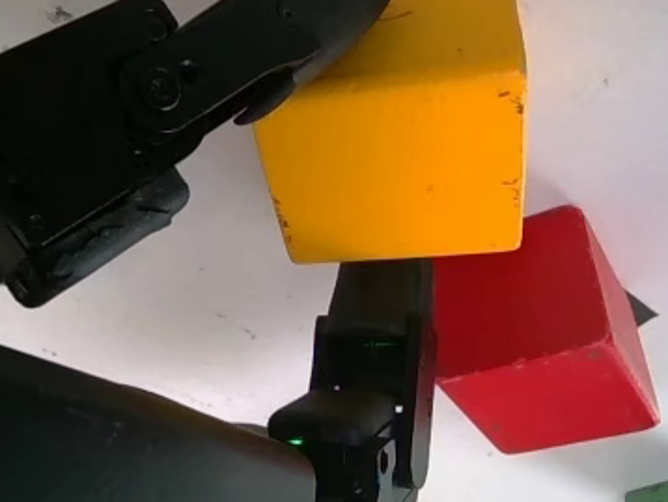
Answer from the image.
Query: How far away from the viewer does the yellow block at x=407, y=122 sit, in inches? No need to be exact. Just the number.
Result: 5
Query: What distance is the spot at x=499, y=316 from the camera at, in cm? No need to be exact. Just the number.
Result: 20
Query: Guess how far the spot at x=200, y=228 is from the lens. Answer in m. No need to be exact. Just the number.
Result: 0.22
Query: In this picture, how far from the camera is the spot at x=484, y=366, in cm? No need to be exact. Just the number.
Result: 19
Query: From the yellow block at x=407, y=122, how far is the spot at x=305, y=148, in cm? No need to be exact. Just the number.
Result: 2
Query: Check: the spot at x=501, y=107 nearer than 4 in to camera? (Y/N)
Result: N
